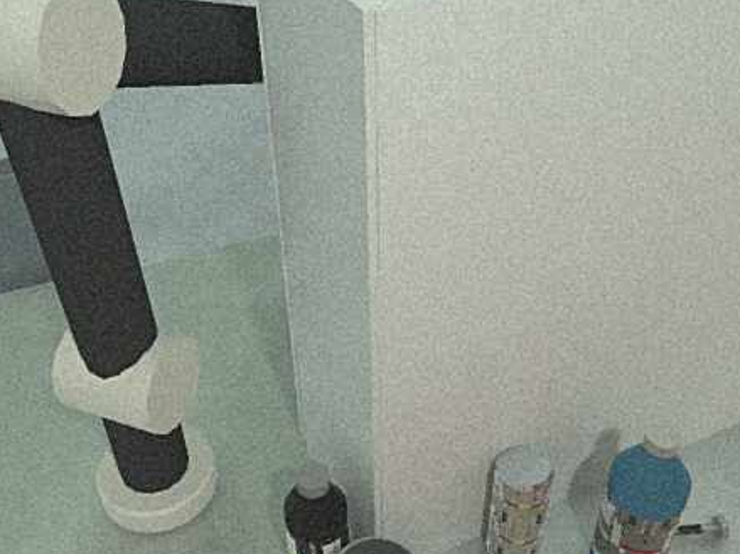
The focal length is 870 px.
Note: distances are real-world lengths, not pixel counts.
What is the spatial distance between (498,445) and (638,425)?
18.4 centimetres

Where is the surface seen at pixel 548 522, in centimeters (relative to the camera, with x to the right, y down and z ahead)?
(18.5, 25.5, 90.9)

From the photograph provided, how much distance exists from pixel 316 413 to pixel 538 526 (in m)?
0.243

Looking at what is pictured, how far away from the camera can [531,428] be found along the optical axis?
0.820 meters

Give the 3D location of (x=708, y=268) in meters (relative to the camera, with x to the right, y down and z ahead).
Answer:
(0.304, -0.008, 0.794)

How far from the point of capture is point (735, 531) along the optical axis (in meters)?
0.900

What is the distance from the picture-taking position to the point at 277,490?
0.943 metres

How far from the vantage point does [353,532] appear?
2.945ft

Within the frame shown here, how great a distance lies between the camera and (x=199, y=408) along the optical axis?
1.036 meters

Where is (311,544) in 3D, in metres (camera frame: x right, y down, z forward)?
(-0.054, 0.246, 0.795)

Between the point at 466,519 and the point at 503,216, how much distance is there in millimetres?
367

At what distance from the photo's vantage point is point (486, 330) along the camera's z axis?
703mm

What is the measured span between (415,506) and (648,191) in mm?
352

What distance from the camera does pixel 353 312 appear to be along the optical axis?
673 mm

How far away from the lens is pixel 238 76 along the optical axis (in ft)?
2.651

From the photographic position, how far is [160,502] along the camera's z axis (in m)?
0.891
